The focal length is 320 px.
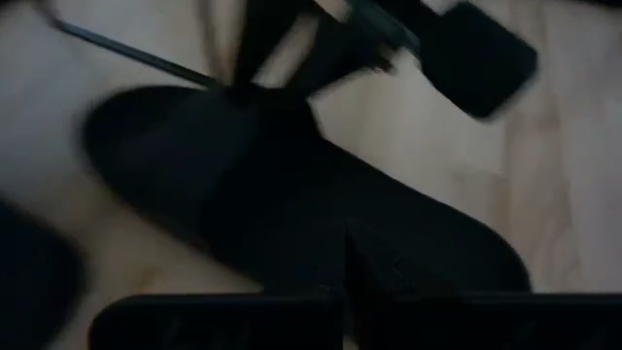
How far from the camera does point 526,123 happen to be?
291mm

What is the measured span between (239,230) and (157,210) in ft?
0.17

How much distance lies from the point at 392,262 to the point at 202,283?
156 millimetres

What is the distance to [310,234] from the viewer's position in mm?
188

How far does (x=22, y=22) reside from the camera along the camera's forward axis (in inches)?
12.73

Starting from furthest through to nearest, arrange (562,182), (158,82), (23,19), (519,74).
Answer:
(23,19)
(158,82)
(562,182)
(519,74)

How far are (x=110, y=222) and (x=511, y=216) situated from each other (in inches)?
11.28

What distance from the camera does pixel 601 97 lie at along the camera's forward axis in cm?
32.0

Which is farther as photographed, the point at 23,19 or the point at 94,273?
the point at 23,19

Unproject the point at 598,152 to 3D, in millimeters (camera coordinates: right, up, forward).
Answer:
(254, 23, 277)

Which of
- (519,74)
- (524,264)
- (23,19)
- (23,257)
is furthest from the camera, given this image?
(23,19)

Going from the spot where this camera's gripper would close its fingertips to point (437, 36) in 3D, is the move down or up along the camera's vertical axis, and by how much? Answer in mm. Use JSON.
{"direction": "up", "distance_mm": 70}

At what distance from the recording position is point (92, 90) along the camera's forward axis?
27.7cm

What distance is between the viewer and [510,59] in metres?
0.10

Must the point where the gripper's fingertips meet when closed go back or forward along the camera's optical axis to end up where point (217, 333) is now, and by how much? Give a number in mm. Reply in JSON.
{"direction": "back", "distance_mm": 73}

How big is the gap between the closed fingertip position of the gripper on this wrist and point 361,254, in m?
0.03

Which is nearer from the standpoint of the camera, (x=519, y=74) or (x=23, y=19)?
(x=519, y=74)

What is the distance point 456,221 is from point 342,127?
0.12 m

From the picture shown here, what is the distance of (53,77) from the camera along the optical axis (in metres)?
0.28

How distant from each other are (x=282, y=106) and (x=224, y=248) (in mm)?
87

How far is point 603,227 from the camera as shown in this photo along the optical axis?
0.23 meters

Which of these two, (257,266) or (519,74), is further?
(257,266)

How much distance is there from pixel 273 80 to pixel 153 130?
13.2 centimetres

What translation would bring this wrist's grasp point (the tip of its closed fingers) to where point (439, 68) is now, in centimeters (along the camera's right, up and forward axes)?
(3.6, 5.9, 0.5)

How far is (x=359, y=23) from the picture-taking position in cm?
13.6

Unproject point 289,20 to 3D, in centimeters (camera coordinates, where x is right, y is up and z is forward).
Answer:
(-1.3, 8.4, 16.7)

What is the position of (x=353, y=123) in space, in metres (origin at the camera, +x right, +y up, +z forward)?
(0.035, 0.047, 0.276)
